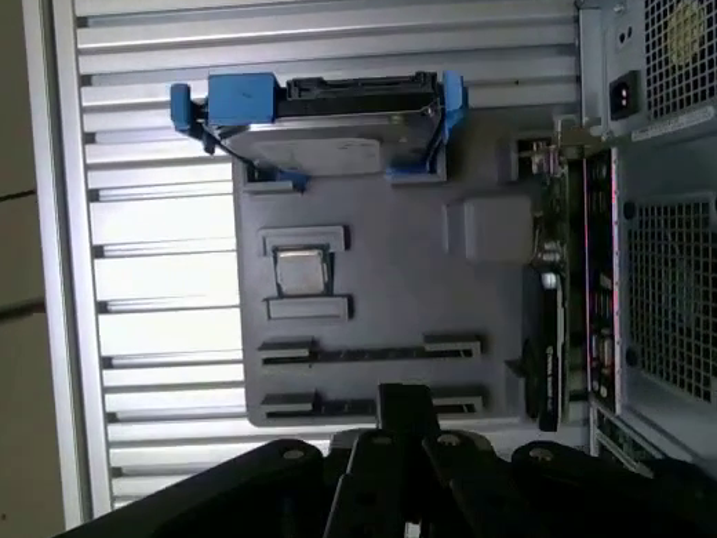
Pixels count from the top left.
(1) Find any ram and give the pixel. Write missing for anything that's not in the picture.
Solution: (549, 316)
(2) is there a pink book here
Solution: no
